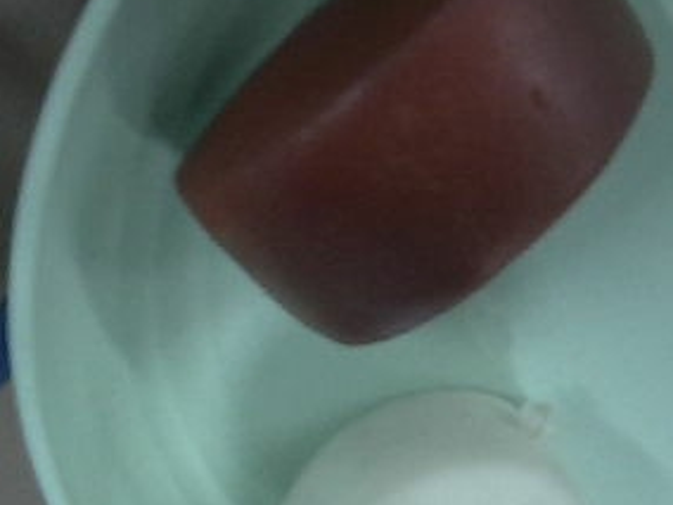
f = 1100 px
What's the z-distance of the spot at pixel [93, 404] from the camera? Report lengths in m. 0.165
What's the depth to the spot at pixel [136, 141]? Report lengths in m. 0.156
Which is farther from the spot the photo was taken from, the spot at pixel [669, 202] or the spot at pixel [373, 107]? spot at pixel [669, 202]
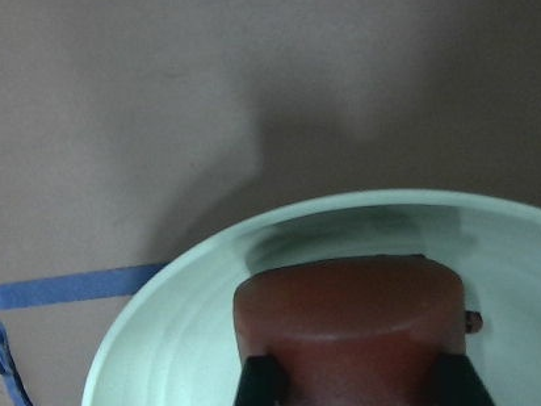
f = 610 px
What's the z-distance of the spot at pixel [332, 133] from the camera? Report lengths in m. 0.167
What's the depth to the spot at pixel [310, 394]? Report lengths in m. 0.148
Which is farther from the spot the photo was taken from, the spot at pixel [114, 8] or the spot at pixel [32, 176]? spot at pixel [32, 176]
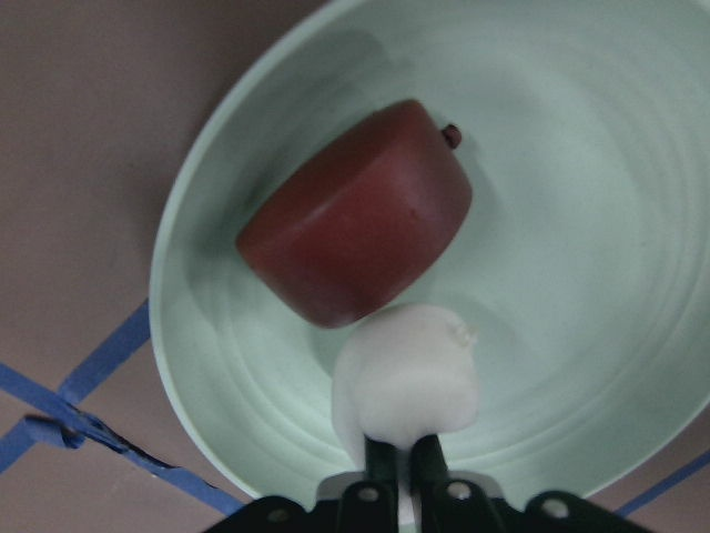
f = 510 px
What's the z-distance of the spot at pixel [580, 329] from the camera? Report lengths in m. 0.195
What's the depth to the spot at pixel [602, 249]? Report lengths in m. 0.181
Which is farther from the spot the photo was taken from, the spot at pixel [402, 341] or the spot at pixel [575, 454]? spot at pixel [575, 454]
